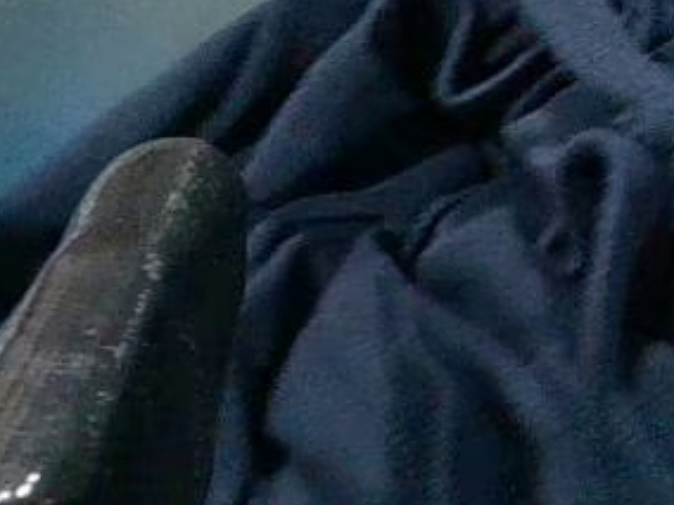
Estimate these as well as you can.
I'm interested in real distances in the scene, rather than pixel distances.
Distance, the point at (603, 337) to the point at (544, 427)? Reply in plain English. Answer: Between the point at (603, 337) and the point at (544, 427), the distance is 1.3 cm.
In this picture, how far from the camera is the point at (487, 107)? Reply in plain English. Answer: From where the picture was taken, the point at (487, 107) is about 16.2 cm away.
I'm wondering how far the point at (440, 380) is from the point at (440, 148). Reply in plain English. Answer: A straight line from the point at (440, 148) to the point at (440, 380) would be 5.6 cm long.
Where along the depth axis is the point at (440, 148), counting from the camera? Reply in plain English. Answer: The camera depth at the point at (440, 148) is 17.2 cm.
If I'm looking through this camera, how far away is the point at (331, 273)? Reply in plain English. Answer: The camera depth at the point at (331, 273) is 16.6 cm.
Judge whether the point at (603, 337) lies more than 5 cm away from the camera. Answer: yes
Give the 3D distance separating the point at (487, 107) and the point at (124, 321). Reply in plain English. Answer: Going straight from the point at (487, 107) to the point at (124, 321) covers 10.6 cm.
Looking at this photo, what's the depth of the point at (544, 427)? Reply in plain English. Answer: The distance between the lens and the point at (544, 427) is 11.5 cm.
